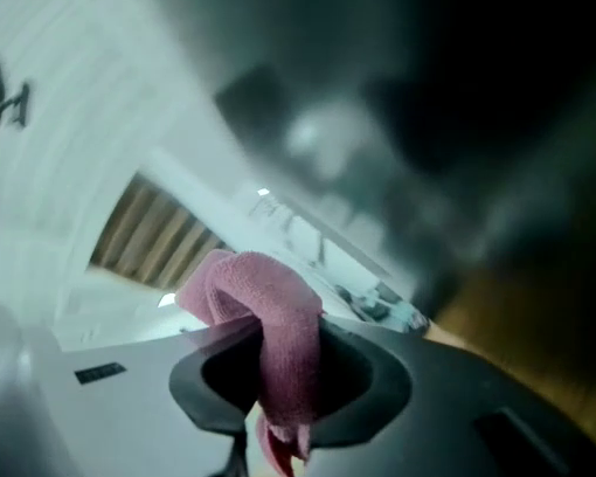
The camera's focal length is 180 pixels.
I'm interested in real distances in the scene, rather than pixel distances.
The distance from the point at 137,296 to the point at 147,260 is one hundred one centimetres.
The direct distance between the point at 262,248 and the point at 146,91 works out to one hundred seventy-six centimetres.
The distance between the lens and the point at 146,91 is ninety-five centimetres.
Of the point at 164,318 and the point at 219,296, the more remote from the camera is the point at 164,318.
The nearer to the camera, of the point at 262,248 and the point at 134,303, is the point at 262,248.
Between the point at 134,303 and the point at 164,318, the distance is ninety-seven centimetres.
Weighing the point at 147,260 against the point at 137,296 for camera distance, the nearer is the point at 147,260.
